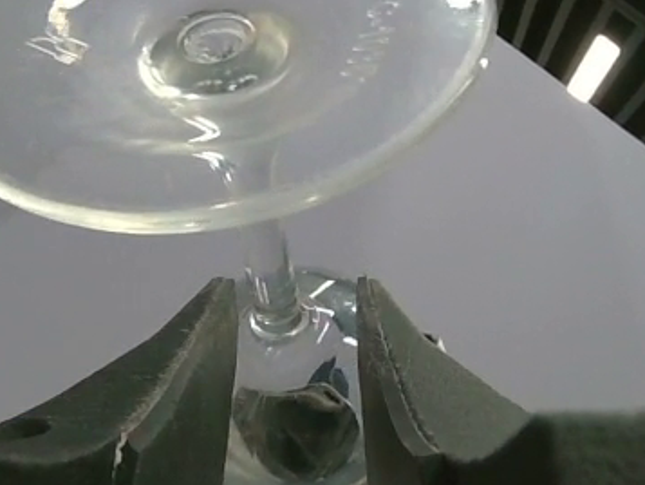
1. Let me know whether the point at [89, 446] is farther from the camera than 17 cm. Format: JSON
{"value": false}
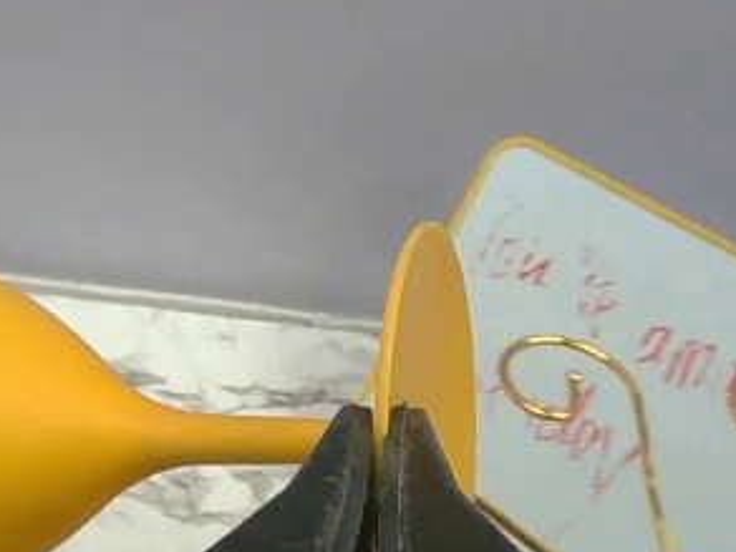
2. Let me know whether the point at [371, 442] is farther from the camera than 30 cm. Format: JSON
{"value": false}
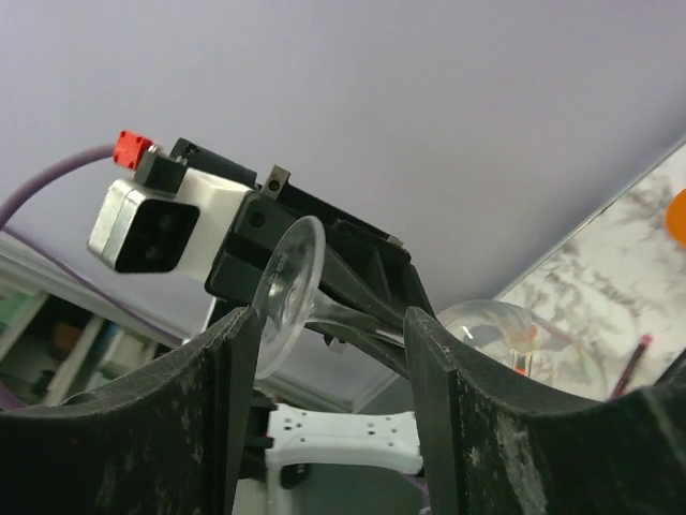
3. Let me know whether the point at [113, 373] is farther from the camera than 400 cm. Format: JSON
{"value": false}
